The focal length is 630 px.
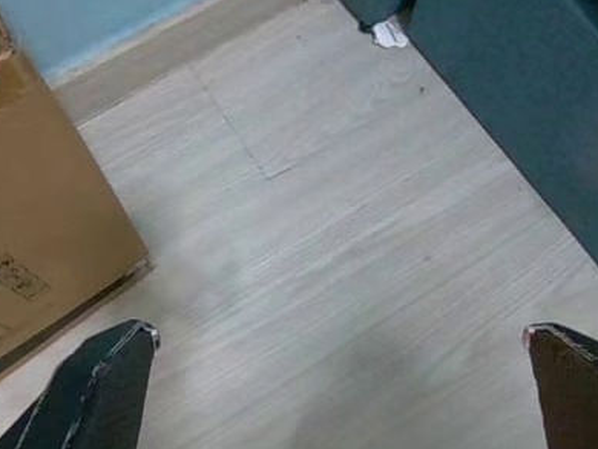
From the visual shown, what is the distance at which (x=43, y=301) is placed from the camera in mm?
511

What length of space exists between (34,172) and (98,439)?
1.096 feet

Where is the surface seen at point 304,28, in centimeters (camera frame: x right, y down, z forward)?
(0.6, -22.9, 75.3)

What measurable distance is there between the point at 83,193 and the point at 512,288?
416 mm

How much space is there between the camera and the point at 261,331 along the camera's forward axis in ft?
1.972

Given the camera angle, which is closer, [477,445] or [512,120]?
[477,445]

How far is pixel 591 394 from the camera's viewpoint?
0.284 ft

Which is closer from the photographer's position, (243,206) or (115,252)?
(115,252)

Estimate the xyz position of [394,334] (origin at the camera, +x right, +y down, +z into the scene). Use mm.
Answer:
(93, 108, 601)

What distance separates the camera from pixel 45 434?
0.073 metres

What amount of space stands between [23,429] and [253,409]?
1.705 ft

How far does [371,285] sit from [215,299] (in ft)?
0.511

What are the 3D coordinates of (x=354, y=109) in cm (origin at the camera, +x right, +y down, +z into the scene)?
(6.1, -12.6, 70.1)

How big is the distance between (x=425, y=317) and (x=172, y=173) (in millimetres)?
301

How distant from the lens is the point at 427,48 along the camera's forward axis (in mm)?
734

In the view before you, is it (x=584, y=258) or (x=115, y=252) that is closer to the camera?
(x=115, y=252)

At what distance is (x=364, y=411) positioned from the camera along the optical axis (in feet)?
1.879

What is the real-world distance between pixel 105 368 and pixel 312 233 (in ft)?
1.830

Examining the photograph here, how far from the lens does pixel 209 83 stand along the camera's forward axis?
710 millimetres

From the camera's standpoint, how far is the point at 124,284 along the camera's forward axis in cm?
60.6

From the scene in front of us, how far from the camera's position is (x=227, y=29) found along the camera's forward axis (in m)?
0.708
